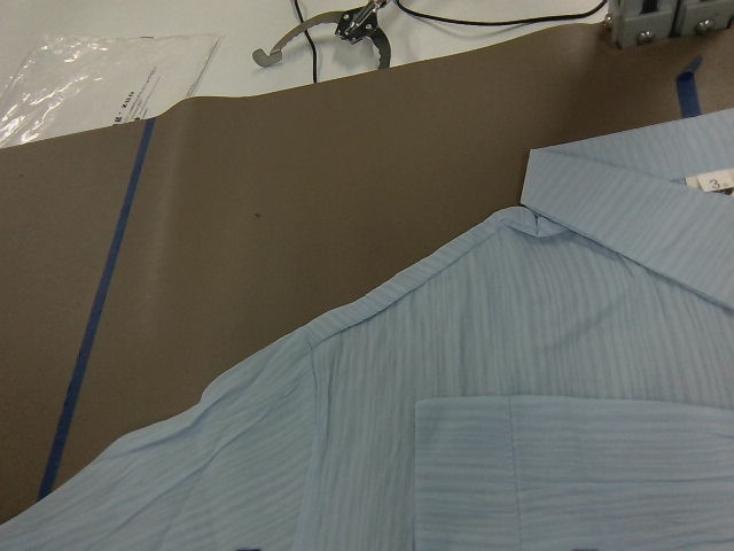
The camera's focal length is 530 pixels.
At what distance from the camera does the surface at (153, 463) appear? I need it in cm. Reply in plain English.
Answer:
The estimated depth of the surface at (153, 463) from the camera is 31.2 cm.
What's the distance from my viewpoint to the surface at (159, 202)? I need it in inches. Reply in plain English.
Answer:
The estimated depth of the surface at (159, 202) from the camera is 16.1 in.
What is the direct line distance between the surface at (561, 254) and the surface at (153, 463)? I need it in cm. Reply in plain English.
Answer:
The direct distance between the surface at (561, 254) and the surface at (153, 463) works out to 26.4 cm.
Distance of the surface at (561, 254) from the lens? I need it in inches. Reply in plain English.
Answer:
The range from the camera to the surface at (561, 254) is 11.6 in.
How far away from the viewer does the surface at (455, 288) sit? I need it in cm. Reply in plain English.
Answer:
The z-distance from the camera to the surface at (455, 288) is 30.3 cm.
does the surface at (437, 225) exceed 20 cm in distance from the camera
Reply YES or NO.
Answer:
YES
